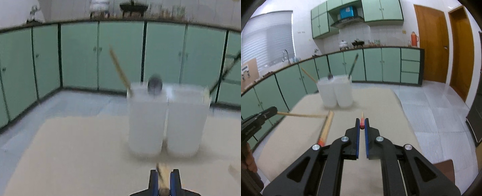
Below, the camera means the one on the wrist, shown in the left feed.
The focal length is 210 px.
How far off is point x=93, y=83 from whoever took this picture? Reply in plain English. Point x=93, y=83 sits about 2.20 meters away.
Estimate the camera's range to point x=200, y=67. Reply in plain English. I'd estimate 1.76 meters.
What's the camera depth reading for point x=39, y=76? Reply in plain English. 1.91 meters from the camera.
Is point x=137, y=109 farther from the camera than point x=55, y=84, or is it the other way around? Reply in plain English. Probably point x=55, y=84.
